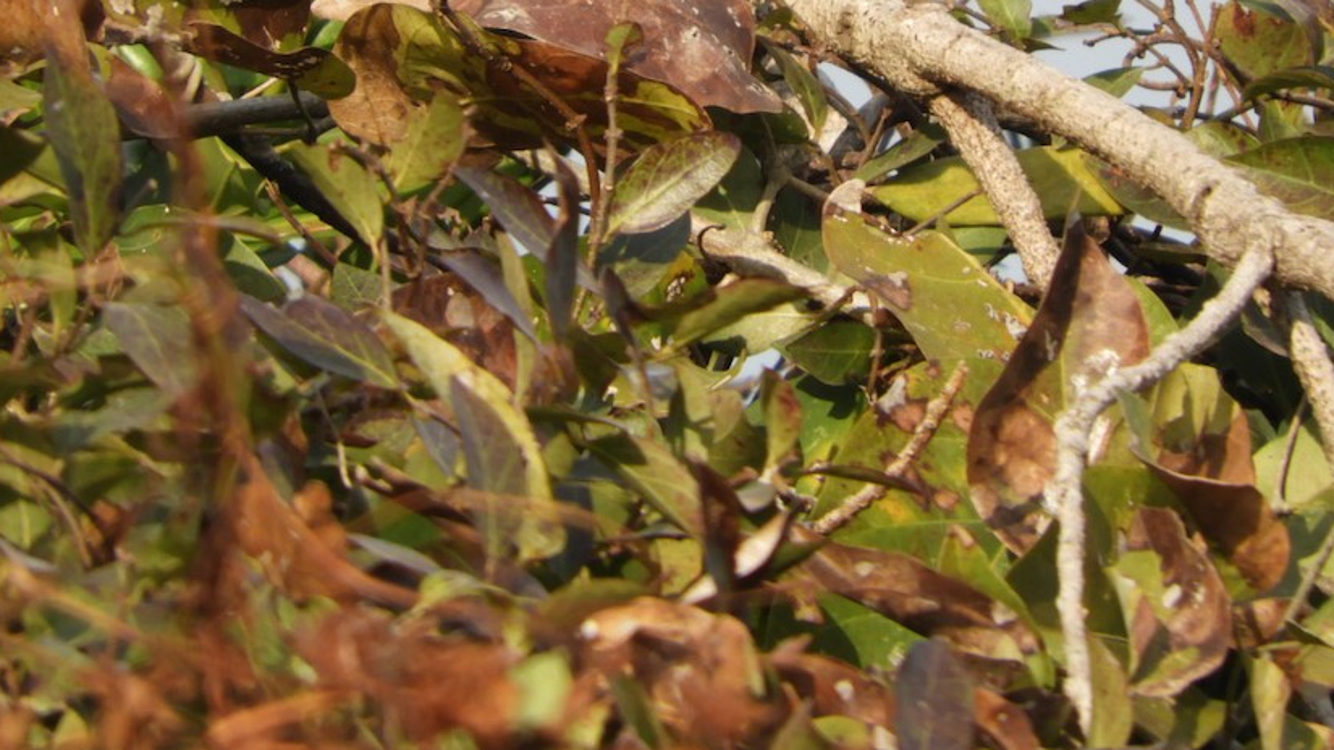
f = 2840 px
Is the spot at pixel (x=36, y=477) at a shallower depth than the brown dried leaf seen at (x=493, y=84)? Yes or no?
Yes.

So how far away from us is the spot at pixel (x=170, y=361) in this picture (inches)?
21.7

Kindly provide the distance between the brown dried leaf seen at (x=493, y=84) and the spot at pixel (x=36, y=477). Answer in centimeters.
19.7

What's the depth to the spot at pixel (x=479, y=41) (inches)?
27.8

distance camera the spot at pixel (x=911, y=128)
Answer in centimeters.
77.2

